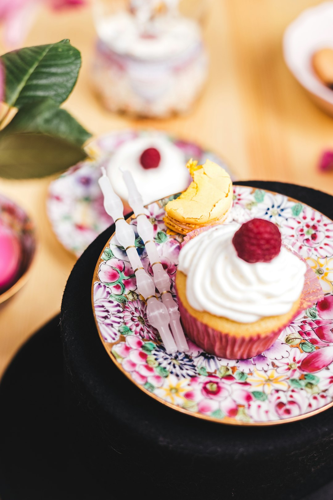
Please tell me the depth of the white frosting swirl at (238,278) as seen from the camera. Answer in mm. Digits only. 348
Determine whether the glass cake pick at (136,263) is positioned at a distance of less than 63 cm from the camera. yes
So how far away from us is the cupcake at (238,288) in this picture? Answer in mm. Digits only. 346
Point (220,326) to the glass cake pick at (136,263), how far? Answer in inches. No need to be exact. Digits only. 2
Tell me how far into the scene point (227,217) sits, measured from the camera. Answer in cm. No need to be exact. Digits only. 41
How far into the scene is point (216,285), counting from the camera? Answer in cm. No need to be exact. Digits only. 35
